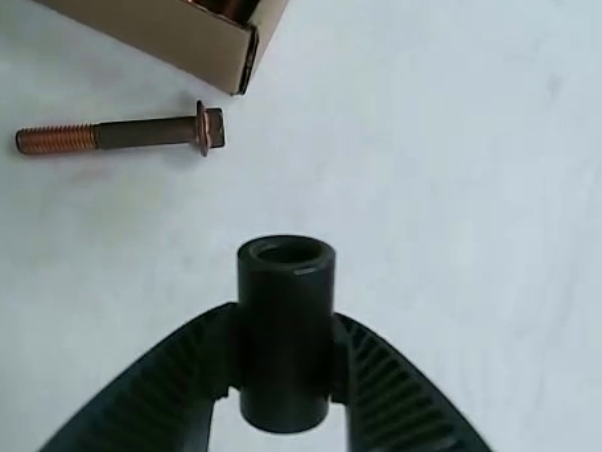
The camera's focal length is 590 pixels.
- Depth of the surface at (200, 152) from the viewer, in inches? Leave out the unit.
= 9.2
- Tell me the distance between the camera and the surface at (399, 150). In inches, please. Leave out the unit.
= 9.8
- Determine the distance from the surface at (555, 362) to the surface at (552, 41). In inches, please. Leave out the unit.
= 5.6
- Guess how far the surface at (555, 362) is from the lens. In inches, please. Leave out the unit.
= 9.6
- Any idea how far the surface at (268, 105) is from the surface at (399, 150), in inches? Leave out the unit.
= 2.3
- what is distance of the surface at (466, 77) to the camera
In inches, please. Leave out the unit.
= 10.3
- How far is the surface at (268, 105) from me, looking through this camera, in inches? Leave out the unit.
= 9.6
